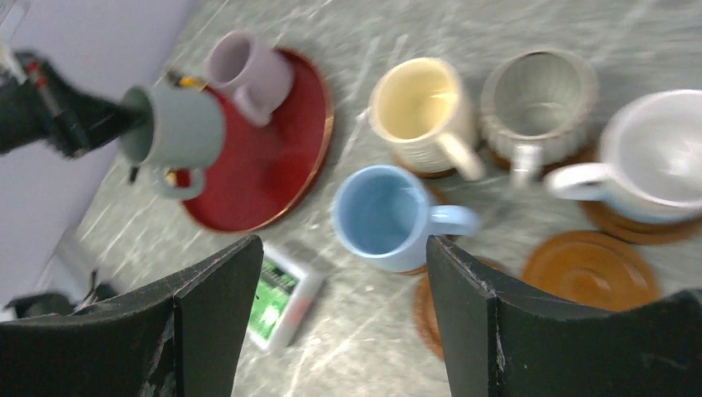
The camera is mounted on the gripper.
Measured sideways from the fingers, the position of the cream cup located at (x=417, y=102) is 7 cm to the right.
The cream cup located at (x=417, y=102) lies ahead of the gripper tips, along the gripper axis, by 27 cm.
